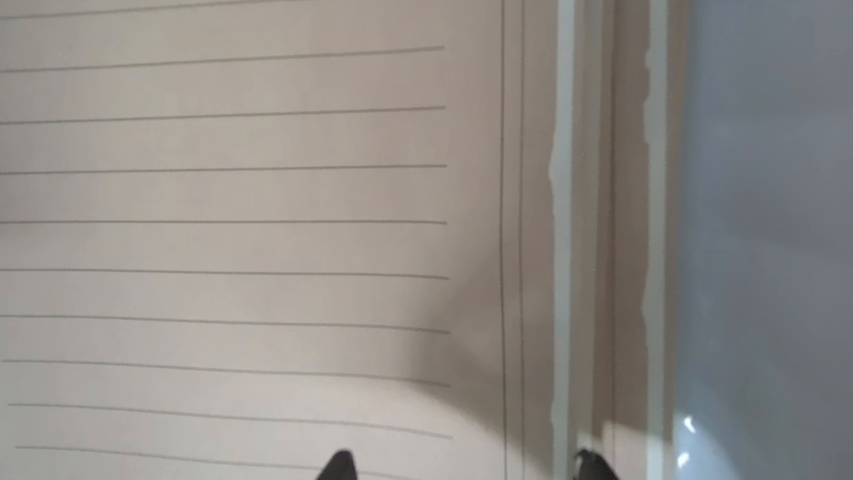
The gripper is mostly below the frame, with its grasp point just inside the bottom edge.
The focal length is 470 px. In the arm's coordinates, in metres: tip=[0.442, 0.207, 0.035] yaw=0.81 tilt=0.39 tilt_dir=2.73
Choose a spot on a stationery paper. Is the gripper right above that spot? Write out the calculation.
Stationery paper: pixel (214, 143)
Spot straight below the gripper: (475, 427)
Error right in the picture: about -0.061 m
Error up in the picture: about 0.062 m
Picture right, in the arm's axes = (cos(yaw), sin(yaw)) = (cos(0.81), sin(0.81)) = (0.689, 0.724)
Picture up, in the arm's axes = (-sin(yaw), cos(yaw)) = (-0.724, 0.689)
Move = error right * picture right + error up * picture up = -0.061 * (0.689, 0.724) + 0.062 * (-0.724, 0.689) = (-0.087, -0.001) m
Target = tip + move = (0.442, 0.207) + (-0.087, -0.001) = (0.355, 0.206) m
Length of the move = sqrt((-0.087)^2 + (-0.001)^2) = 0.087 m
Lined up (within 0.02 m)? 0.087 >= 0.02, so no
